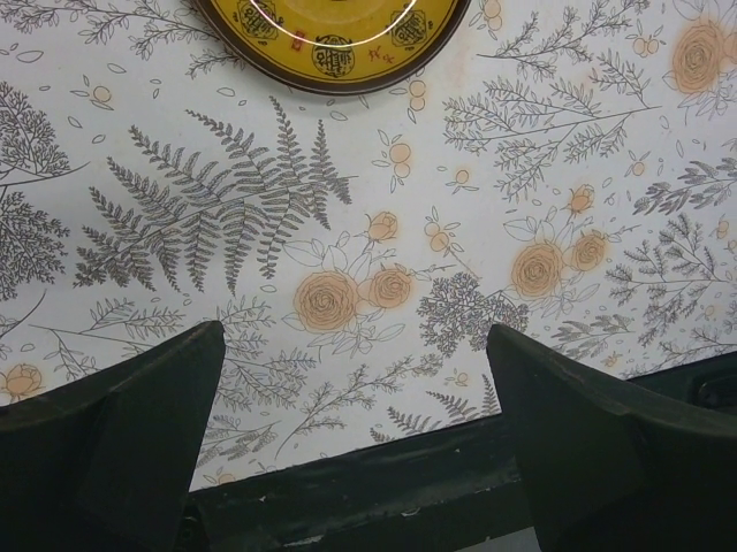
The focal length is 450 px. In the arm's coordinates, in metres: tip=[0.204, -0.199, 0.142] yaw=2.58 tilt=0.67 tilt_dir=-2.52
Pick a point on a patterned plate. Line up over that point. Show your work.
Patterned plate: pixel (334, 35)
Going straight down, the gripper lands at: (297, 258)
Offset right in the picture ≈ 0.022 m
Offset up in the picture ≈ 0.118 m
Picture right, in the arm's axes = (cos(yaw), sin(yaw)) = (cos(2.58), sin(2.58)) = (-0.846, 0.533)
Picture up, in the arm's axes = (-sin(yaw), cos(yaw)) = (-0.533, -0.846)
Move = offset right × picture right + offset up × picture up = 0.022 × (-0.846, 0.533) + 0.118 × (-0.533, -0.846) = (-0.082, -0.088) m
Goal = tip + move = (0.204, -0.199) + (-0.082, -0.088) = (0.122, -0.287) m
Length of the move = √((-0.082)² + (-0.088)²) = 0.120 m
Lined up before moving (within 0.02 m)? 0.120 ≥ 0.02, so no
